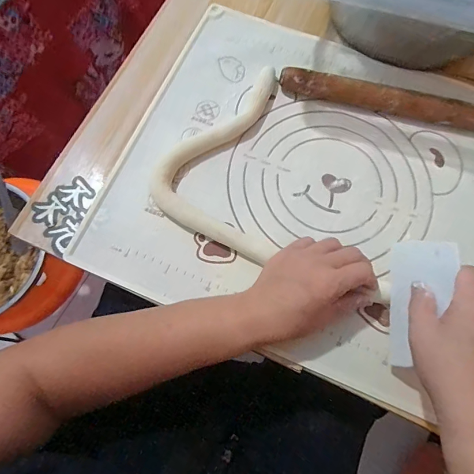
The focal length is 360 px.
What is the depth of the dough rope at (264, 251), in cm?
40.5
